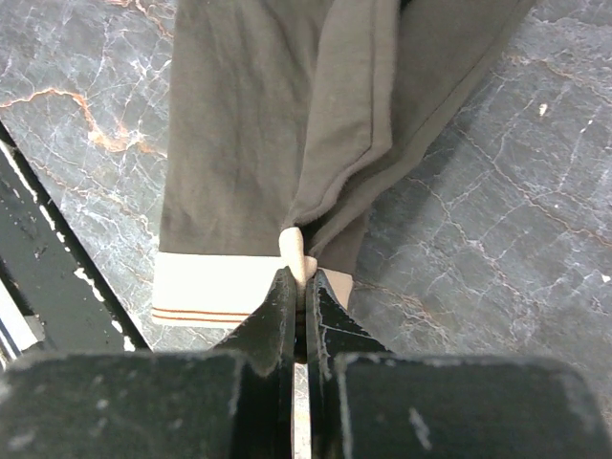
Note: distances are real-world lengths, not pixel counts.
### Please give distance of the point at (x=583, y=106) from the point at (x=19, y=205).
Just about 30.2cm.

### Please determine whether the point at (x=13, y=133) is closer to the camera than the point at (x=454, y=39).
No

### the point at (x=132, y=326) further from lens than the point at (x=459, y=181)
Yes

